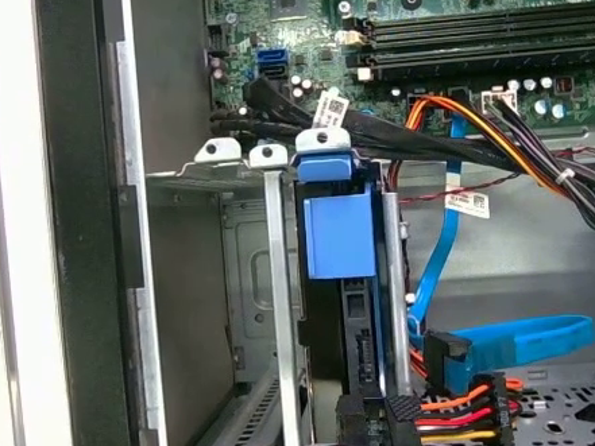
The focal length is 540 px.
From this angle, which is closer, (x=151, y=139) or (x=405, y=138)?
(x=151, y=139)

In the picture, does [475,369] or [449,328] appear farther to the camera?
[449,328]

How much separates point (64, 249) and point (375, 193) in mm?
98

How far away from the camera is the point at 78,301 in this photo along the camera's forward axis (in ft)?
0.545

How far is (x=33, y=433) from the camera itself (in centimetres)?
36.6

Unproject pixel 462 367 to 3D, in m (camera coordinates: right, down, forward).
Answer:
(0.055, 0.048, 0.175)

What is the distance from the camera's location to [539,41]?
284 millimetres

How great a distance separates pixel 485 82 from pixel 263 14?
0.134m

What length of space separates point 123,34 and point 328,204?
0.270 feet

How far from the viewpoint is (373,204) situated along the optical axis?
0.173 meters

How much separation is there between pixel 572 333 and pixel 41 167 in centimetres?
32.5

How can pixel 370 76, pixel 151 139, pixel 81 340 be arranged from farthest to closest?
pixel 370 76, pixel 151 139, pixel 81 340

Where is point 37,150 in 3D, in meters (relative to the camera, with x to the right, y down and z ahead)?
(-0.168, -0.047, 0.359)

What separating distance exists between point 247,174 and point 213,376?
13.2 cm

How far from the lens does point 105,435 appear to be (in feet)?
0.547

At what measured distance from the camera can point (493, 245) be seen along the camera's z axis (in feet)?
1.033

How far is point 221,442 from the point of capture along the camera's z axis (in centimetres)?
23.6

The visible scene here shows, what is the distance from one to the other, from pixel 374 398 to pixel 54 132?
0.124 meters

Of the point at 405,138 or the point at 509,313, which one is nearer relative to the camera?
the point at 405,138

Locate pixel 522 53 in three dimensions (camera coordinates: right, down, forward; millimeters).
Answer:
(116, -87, 264)

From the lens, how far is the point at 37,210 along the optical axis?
14.18 inches

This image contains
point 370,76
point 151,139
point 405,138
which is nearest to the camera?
point 151,139

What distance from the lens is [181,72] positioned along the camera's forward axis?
25.8cm
